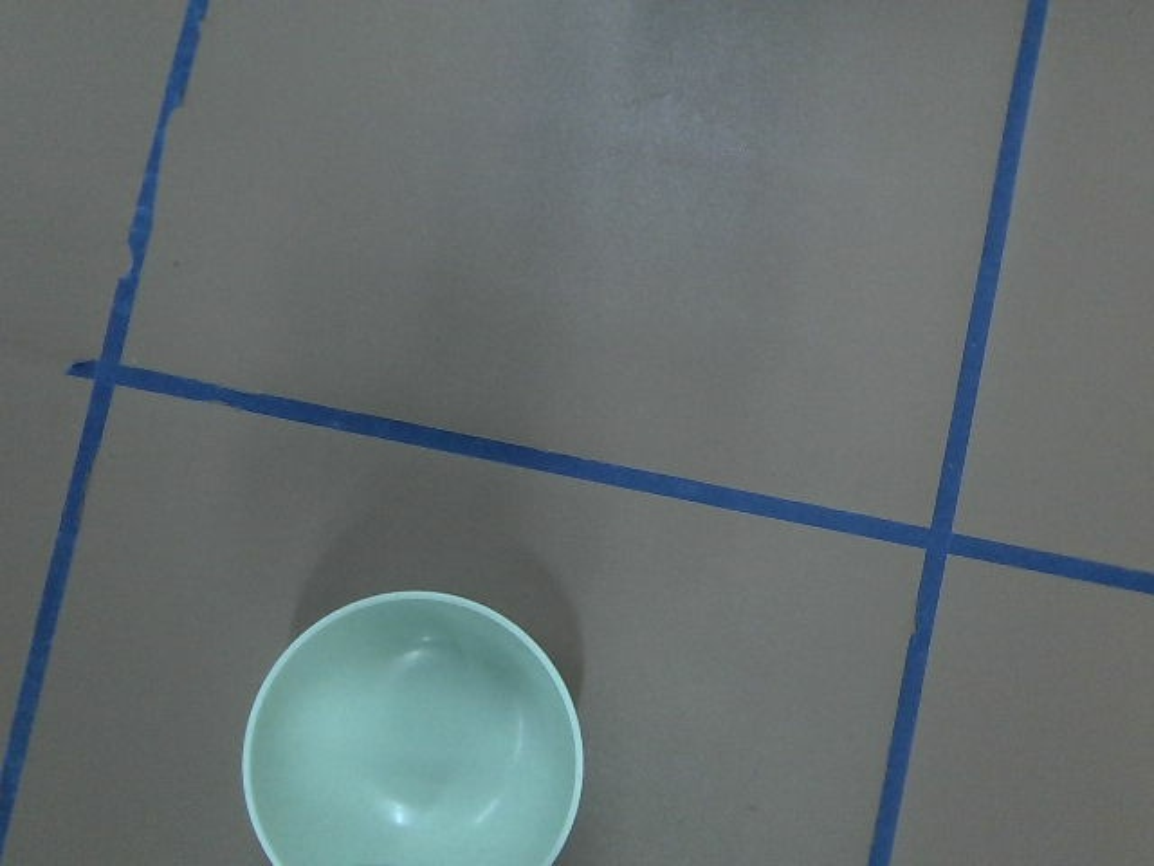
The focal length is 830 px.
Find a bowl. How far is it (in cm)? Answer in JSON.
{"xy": [415, 731], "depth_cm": 37.7}
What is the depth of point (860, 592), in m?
0.39
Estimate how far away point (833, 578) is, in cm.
39.0
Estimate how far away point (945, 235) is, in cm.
39.8
